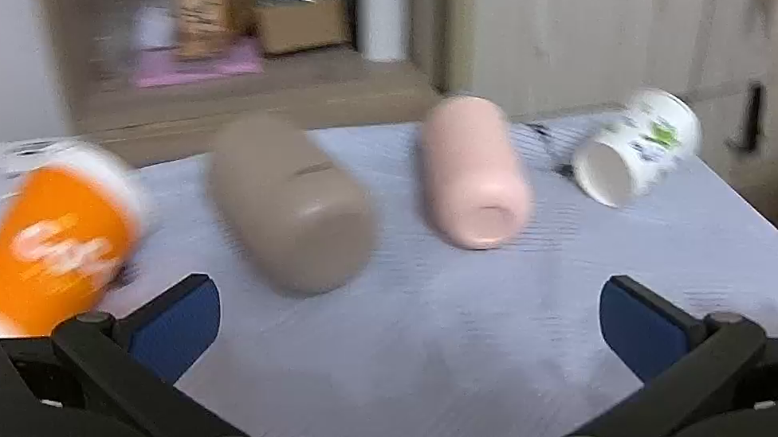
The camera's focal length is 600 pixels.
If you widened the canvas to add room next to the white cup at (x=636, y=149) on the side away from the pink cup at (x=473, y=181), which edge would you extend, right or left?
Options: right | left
right

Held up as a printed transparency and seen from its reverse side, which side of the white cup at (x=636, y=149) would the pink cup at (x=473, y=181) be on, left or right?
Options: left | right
right

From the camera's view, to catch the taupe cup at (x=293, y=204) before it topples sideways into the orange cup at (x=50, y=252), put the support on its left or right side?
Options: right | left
left

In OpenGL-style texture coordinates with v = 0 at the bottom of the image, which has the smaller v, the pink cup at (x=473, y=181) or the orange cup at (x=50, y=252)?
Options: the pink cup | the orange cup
the orange cup

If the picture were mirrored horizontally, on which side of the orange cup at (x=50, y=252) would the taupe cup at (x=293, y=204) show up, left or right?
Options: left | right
left

